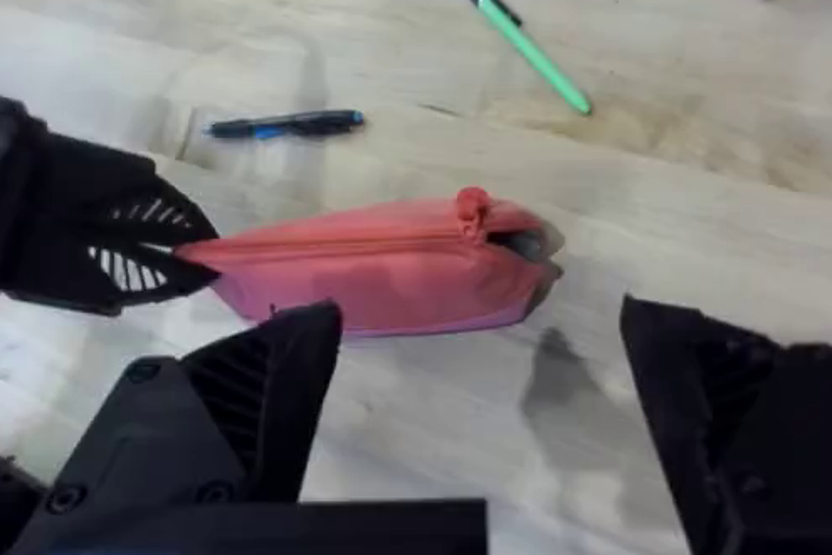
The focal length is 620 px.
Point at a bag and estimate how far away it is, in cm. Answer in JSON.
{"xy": [379, 263], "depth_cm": 33.4}
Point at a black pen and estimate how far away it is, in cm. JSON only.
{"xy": [288, 125], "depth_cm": 46.3}
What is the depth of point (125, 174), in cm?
34.1
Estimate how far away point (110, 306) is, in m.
0.33
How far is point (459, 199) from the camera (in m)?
0.33
